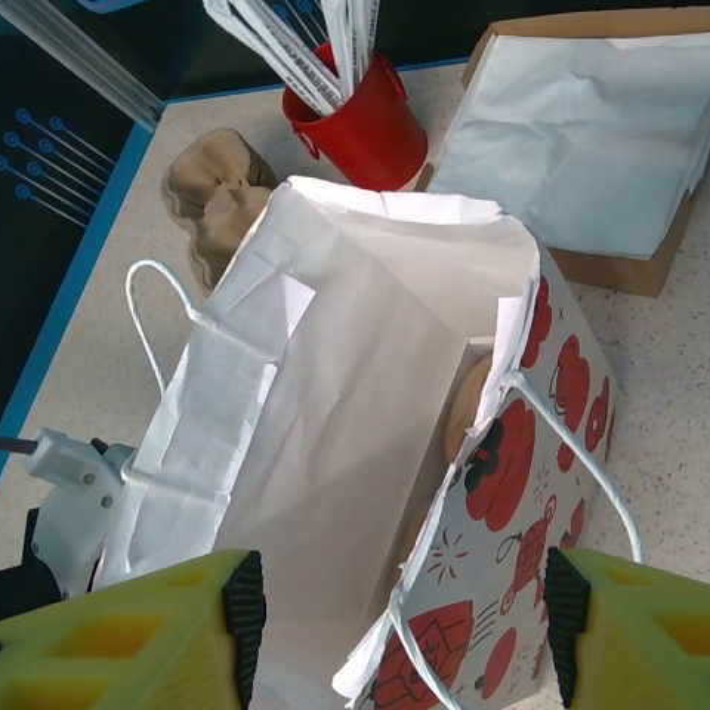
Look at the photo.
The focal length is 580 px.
(1) What's the distance between the gripper's fingertips and the bag at column 292, row 447?
Solution: It measures 22 cm.
